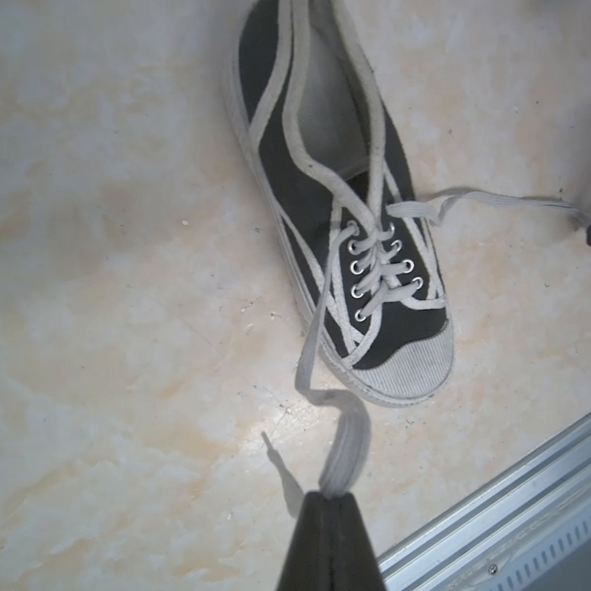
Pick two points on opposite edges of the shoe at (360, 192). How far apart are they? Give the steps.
Actual span ≈ 7.6 cm
Edge pixels: (276, 223), (409, 175)
Span in the image = √((409 − 276)² + (223 − 175)²) = 141 px
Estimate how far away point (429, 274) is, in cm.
20.6
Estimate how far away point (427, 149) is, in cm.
24.0
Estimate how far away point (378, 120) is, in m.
0.16
